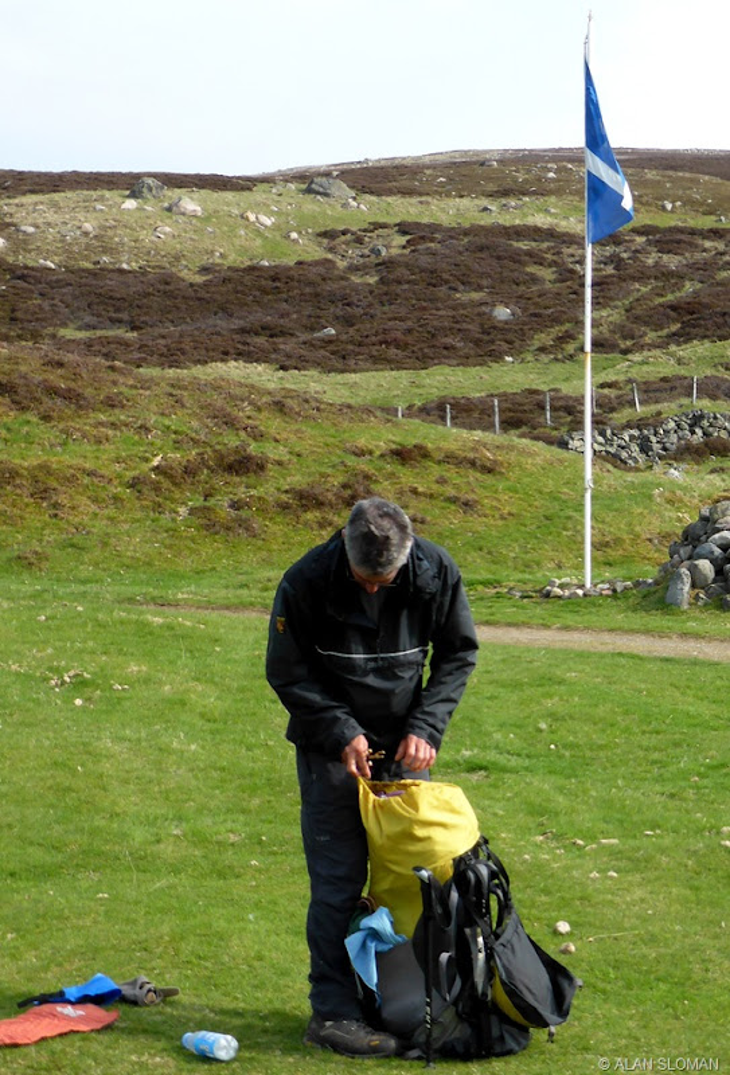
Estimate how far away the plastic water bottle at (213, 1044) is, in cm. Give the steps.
Edges: (181, 1040), (238, 1051)
Actual size ≈ 27.3 cm
Size in the image = √((238 − 181)² + (1051 − 1040)²) = 58 px
Focal length ≈ 1240 px
Distance = focal length × actual size / size in the image = 1240 × 27.3 / 58 = 583.7 cm
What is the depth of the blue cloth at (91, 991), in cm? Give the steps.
Edges: (64, 1001), (113, 980)
Actual size ≈ 28.8 cm
Size in the image = √((113 − 64)² + (1001 − 980)²) = 53 px
Distance = focal length × actual size / size in the image = 1240 × 28.8 / 53 = 673.8 cm
